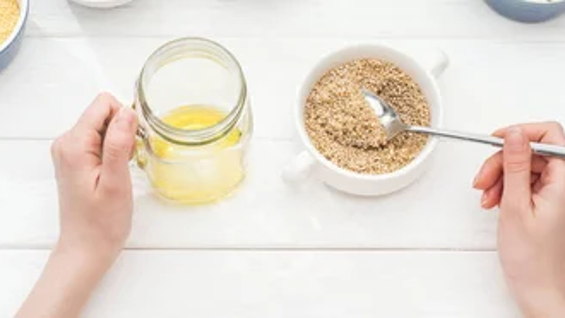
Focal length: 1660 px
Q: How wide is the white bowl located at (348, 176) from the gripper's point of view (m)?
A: 0.108
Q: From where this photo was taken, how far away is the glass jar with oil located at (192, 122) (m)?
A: 1.214
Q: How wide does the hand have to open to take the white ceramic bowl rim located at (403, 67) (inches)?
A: 4.2
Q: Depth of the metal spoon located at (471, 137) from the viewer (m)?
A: 1.182
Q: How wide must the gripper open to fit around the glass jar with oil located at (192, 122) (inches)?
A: 3.1
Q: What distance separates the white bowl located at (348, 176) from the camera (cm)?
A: 118.8
